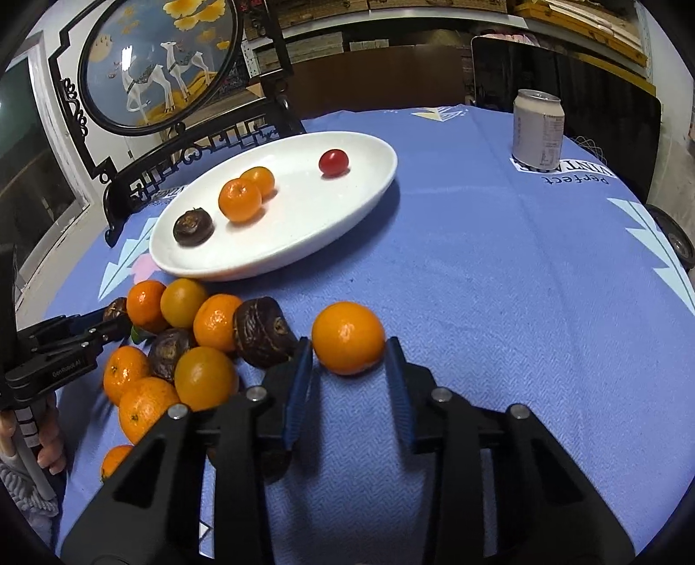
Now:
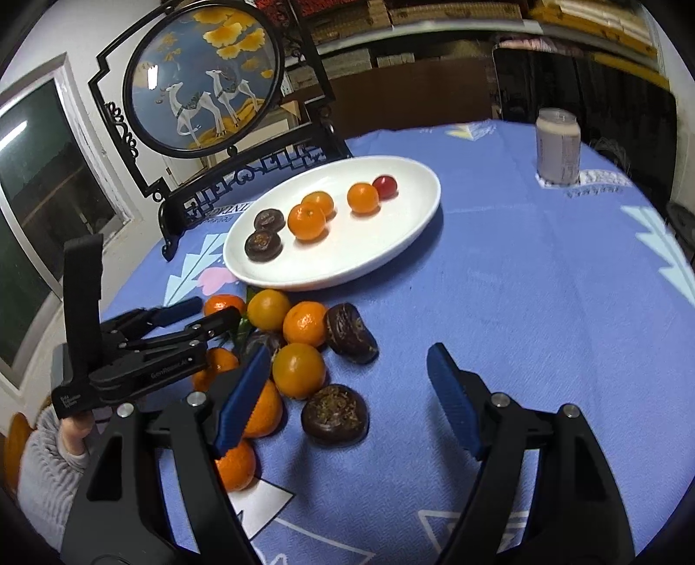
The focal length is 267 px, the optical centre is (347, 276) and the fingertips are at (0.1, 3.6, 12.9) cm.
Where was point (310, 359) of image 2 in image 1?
[215, 369]
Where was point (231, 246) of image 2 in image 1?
[160, 230]
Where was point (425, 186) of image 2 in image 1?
[379, 160]
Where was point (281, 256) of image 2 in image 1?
[211, 240]
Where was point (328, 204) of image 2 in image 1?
[268, 181]
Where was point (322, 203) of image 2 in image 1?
[260, 180]
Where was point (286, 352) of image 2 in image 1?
[190, 357]
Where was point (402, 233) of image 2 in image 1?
[346, 212]
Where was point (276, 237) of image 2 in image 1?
[207, 218]
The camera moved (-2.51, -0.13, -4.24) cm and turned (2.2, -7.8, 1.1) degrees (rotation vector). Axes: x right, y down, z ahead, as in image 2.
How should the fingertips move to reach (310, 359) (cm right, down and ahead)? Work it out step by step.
Match in image 1: (215, 369)
Lens distortion: too large to triangulate
Estimated depth ≈ 16.1 cm
Right of the camera ≈ -2.4 cm
Down from the camera ≈ 5.3 cm
From the fingertips = (right, down, depth) - fingertips = (-2.4, 5.3, 16.1) - (0.1, 3.6, 12.9) = (-2.5, 1.7, 3.2) cm
Would the fingertips close on that exact spot? no
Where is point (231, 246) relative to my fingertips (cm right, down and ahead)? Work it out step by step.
Match in image 1: (160, 230)
Lens distortion: too large to triangulate
Estimated depth ≈ 29.3 cm
Right of the camera ≈ -13.7 cm
Down from the camera ≈ -3.5 cm
From the fingertips = (right, down, depth) - fingertips = (-13.7, -3.5, 29.3) - (0.1, 3.6, 12.9) = (-13.8, -7.1, 16.4) cm
Would the fingertips close on that exact spot? no
